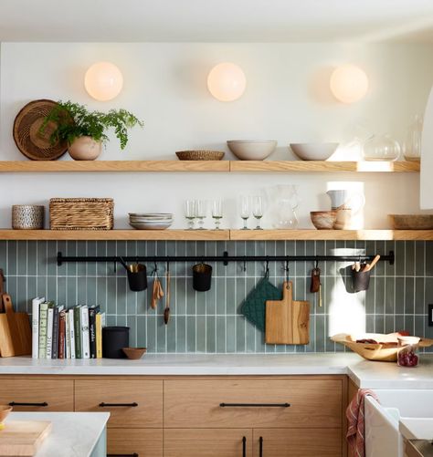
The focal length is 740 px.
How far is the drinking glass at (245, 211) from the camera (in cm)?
408.6
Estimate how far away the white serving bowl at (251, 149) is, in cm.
402.3
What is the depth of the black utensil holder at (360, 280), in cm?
412.9
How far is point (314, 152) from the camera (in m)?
4.023
